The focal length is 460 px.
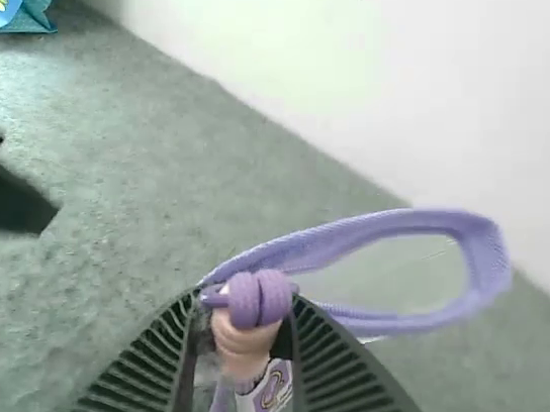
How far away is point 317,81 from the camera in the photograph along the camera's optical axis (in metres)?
0.518

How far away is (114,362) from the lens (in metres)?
0.094

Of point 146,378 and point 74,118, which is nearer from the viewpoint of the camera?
point 146,378

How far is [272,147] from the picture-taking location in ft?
1.709

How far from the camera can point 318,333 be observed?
106 millimetres

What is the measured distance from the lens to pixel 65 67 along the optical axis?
0.527 m

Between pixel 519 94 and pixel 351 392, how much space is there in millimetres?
425

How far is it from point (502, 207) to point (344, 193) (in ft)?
0.542

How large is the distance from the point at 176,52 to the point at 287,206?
27.2 centimetres

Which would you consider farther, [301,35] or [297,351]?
[301,35]

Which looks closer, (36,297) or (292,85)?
(36,297)

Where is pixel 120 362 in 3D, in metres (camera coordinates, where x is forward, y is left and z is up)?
(0.094, 0.032, -0.032)

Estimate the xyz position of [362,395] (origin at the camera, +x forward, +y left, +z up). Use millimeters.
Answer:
(88, -17, -36)

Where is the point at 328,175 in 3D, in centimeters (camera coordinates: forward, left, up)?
(51.2, -5.9, 3.4)

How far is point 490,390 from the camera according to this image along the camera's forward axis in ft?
1.222

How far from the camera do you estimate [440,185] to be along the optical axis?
1.689ft

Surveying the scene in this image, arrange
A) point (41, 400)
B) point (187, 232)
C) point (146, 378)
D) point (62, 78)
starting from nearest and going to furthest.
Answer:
point (146, 378) → point (41, 400) → point (187, 232) → point (62, 78)

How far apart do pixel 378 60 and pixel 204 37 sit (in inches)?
8.41

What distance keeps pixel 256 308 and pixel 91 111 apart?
43.8 centimetres

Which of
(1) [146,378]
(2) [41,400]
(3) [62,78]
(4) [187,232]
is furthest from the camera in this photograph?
(3) [62,78]

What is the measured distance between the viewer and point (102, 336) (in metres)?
0.319

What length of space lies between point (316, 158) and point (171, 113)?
173 mm

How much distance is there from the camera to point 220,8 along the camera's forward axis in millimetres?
525
